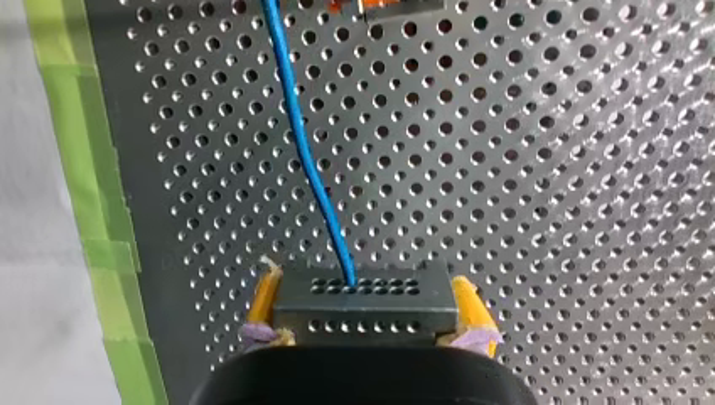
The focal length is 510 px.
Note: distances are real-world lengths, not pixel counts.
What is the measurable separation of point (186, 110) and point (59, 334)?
0.24m

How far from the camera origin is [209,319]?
1.309 ft

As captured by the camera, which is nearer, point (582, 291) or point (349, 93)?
point (349, 93)

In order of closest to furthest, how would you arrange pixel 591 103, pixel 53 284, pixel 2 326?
pixel 591 103, pixel 53 284, pixel 2 326

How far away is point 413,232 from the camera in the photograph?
349 mm

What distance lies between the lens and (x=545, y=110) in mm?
308

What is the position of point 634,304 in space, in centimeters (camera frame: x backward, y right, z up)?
(-35.4, 19.1, -6.1)

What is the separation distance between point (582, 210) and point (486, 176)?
0.07 metres

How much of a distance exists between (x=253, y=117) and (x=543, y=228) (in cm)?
20.4

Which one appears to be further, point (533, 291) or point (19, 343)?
point (19, 343)

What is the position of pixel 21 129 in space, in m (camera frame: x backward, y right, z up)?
(-0.354, -0.236, 0.061)

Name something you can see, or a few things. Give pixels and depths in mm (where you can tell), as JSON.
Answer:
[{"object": "perforated tabletop", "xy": [547, 169], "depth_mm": 322}, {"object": "green tape", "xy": [86, 169], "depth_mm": 358}, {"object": "blue cable", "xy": [306, 161]}, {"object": "dark connector", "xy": [363, 314]}]

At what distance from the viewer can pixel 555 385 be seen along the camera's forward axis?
38.7cm

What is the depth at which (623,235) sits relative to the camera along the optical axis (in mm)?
334

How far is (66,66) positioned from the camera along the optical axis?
330mm

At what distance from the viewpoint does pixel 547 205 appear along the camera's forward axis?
33.1 centimetres

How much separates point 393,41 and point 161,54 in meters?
0.15

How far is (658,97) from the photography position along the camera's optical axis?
0.976 ft
